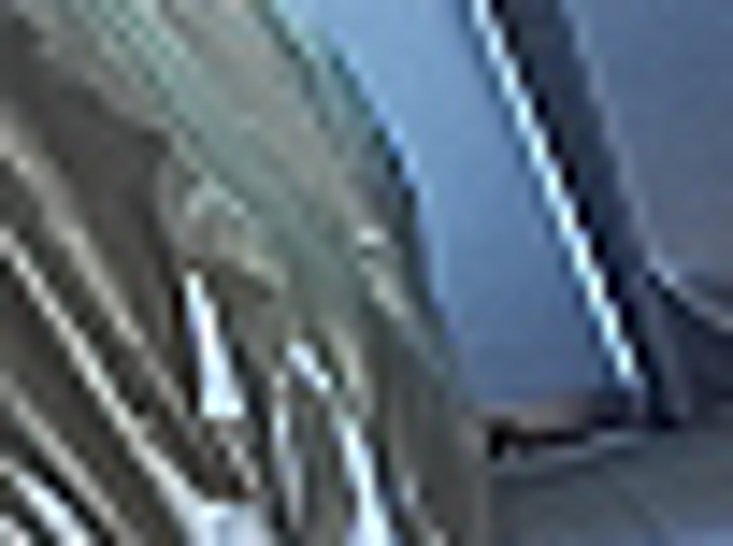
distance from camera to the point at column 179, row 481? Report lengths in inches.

5.5 inches

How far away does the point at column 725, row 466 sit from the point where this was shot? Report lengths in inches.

17.7 inches

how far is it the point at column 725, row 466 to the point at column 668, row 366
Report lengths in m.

0.105 metres

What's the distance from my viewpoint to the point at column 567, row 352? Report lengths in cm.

55.8 centimetres

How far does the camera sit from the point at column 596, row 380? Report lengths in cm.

55.8 centimetres

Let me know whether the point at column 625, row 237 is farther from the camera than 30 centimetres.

yes

